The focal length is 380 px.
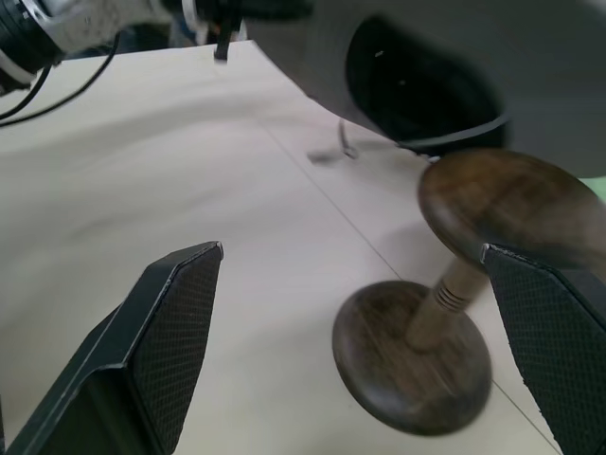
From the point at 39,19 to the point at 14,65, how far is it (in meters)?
0.043

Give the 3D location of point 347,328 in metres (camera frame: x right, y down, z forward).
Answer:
(0.044, 0.090, 0.331)

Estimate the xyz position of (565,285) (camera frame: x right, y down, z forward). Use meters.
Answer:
(0.051, 0.011, 0.071)

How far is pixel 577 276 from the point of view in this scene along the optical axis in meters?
0.072

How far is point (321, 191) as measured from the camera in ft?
1.527

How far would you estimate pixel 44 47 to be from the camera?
0.293 metres

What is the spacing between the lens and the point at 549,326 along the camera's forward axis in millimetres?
74

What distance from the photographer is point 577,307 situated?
0.218 feet

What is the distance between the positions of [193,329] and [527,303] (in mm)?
73

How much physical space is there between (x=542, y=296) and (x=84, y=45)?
1.197 feet

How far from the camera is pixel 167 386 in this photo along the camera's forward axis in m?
0.067

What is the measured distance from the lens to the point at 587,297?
67 millimetres

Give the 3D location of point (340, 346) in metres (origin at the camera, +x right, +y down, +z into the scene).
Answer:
(0.036, 0.102, 0.319)

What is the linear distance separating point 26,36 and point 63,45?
0.97 inches

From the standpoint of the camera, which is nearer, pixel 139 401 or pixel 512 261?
pixel 139 401

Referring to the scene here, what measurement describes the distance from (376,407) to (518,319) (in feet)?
0.767

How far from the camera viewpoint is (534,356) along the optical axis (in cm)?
7.9

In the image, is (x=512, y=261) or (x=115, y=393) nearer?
(x=115, y=393)

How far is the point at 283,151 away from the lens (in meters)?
0.517

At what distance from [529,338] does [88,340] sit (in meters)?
0.088
